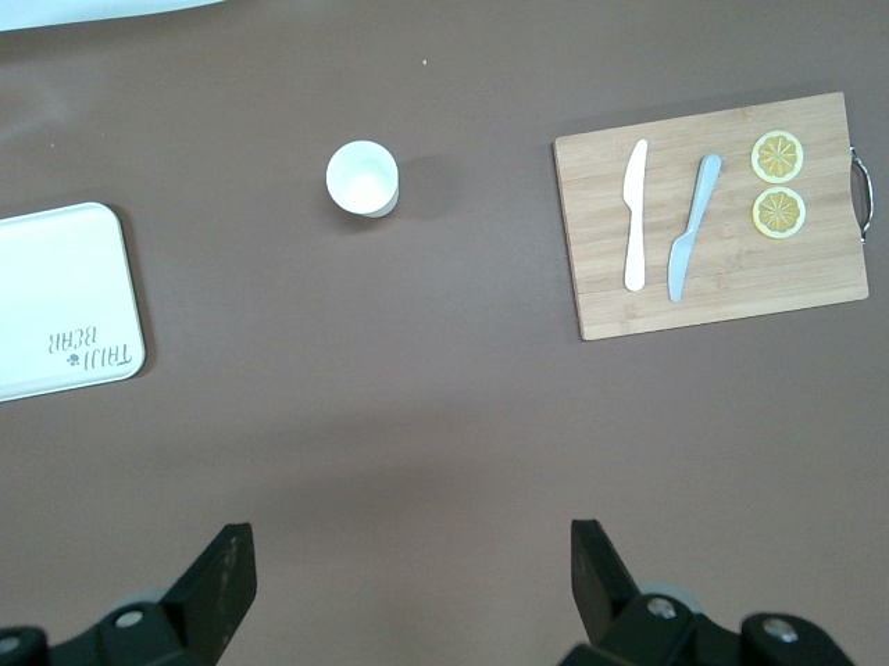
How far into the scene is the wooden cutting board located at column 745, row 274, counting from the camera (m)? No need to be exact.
0.62
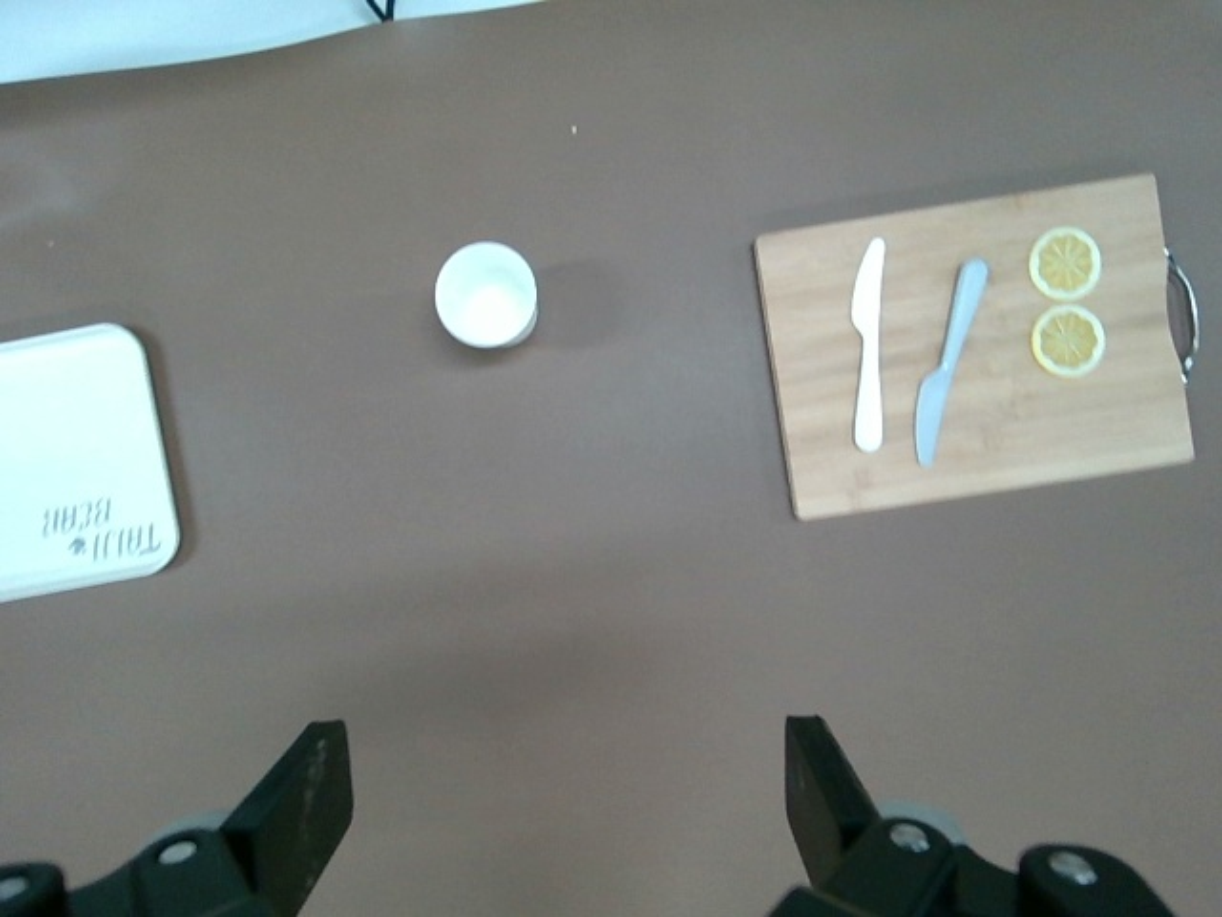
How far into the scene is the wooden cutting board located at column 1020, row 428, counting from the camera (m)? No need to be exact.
0.61
